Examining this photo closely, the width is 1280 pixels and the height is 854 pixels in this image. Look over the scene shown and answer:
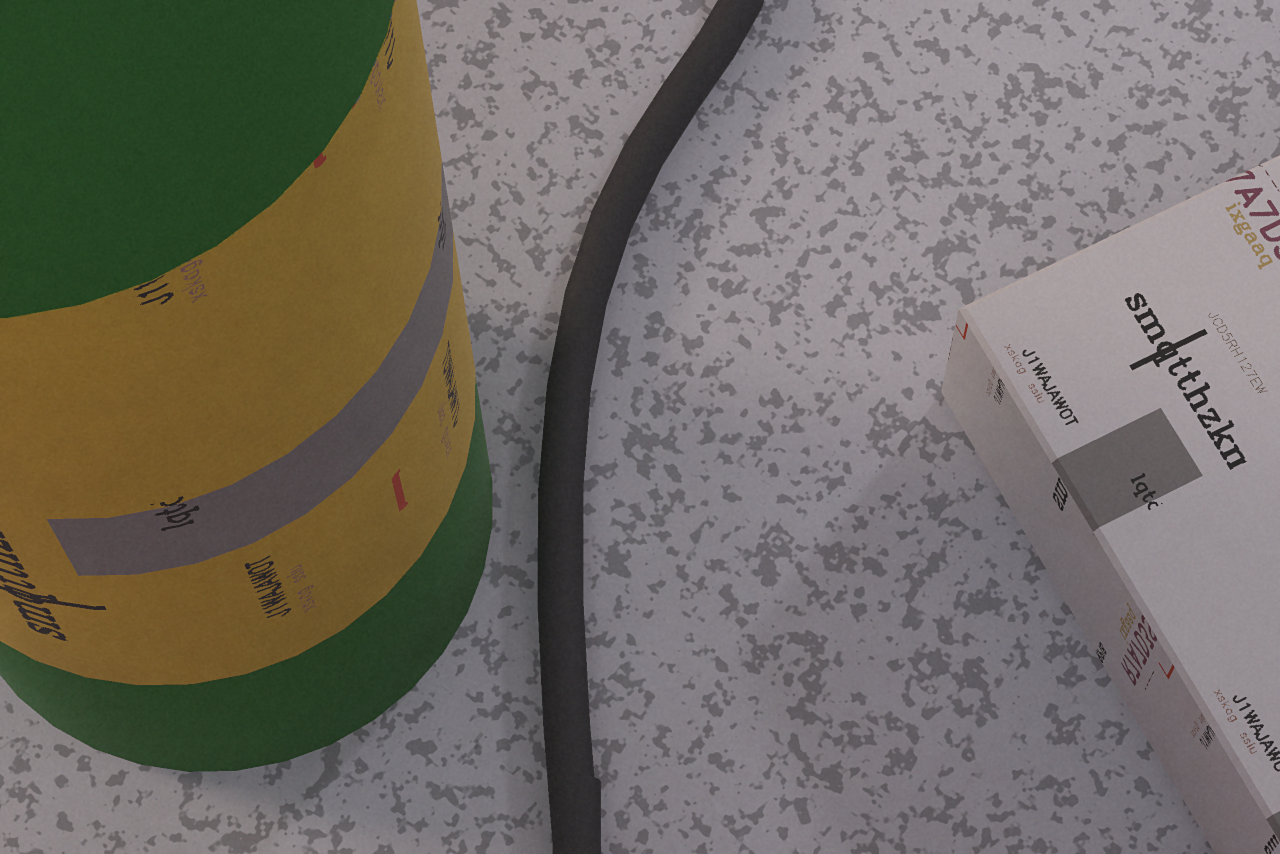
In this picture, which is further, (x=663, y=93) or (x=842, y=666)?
(x=663, y=93)

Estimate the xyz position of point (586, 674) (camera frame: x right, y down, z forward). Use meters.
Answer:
(-0.007, 0.033, 0.408)

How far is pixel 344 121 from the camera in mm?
275

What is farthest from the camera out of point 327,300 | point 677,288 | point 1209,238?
point 677,288

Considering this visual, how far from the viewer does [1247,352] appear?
0.396m

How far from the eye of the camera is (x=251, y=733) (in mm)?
393

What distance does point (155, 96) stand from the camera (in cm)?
24.3

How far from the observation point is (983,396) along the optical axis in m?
0.407

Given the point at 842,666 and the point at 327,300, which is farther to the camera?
the point at 842,666

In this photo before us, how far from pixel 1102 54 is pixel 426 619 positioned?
136 millimetres

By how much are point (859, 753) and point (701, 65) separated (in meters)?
0.104

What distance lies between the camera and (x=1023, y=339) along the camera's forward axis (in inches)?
15.62

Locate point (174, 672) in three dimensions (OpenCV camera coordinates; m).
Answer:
(-0.056, 0.030, 0.366)

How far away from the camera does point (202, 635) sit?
35.5 centimetres

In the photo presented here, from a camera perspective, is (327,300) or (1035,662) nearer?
(327,300)

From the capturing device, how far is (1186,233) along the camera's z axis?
40.2cm

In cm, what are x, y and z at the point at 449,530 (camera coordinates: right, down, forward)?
(-2.4, 1.3, 38.4)

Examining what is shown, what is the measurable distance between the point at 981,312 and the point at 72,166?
0.177m

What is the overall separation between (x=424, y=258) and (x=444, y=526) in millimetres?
66

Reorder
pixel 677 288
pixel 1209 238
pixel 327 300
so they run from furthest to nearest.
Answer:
pixel 677 288, pixel 1209 238, pixel 327 300

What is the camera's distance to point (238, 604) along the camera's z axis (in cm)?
34.8

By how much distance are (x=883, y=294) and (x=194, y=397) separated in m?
0.160

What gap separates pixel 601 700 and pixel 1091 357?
8.1cm
